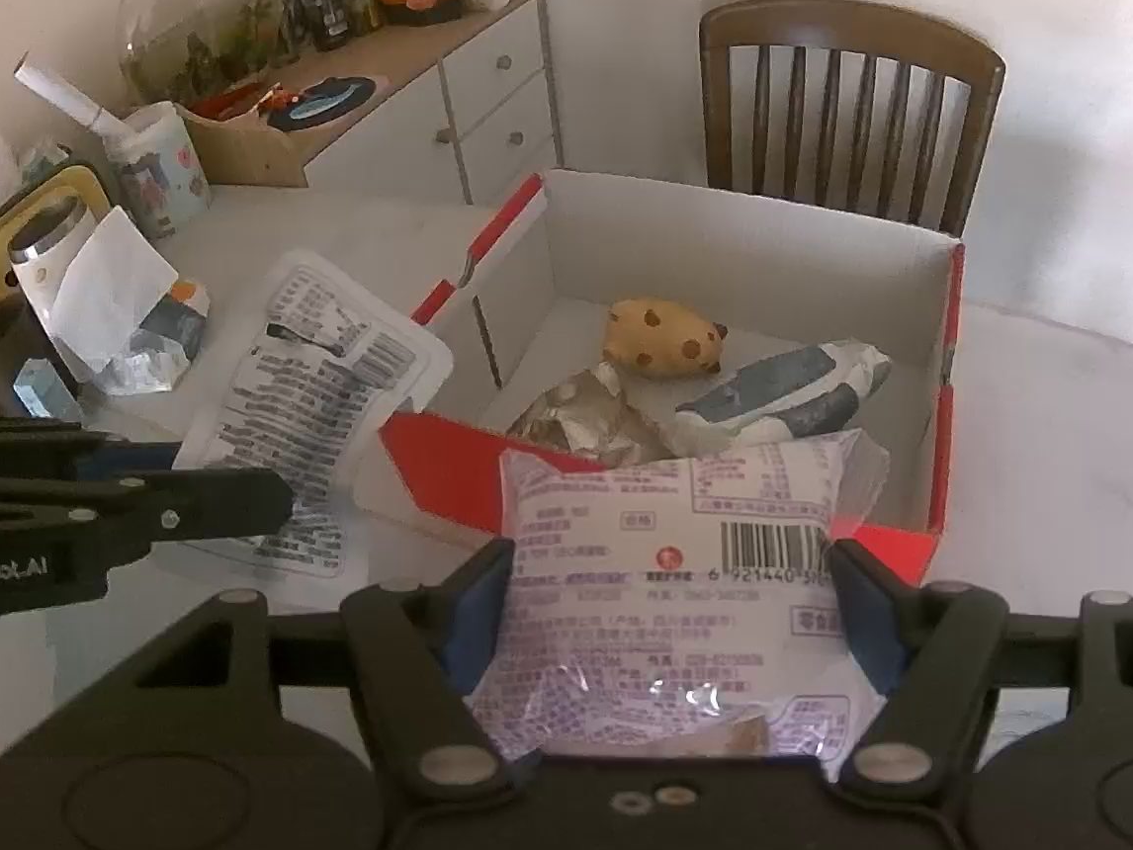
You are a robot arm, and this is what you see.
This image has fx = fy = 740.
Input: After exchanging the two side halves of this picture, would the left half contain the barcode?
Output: Yes.
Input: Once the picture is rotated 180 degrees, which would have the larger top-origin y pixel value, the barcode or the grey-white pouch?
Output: The grey-white pouch.
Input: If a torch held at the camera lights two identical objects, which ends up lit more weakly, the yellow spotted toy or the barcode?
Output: The yellow spotted toy.
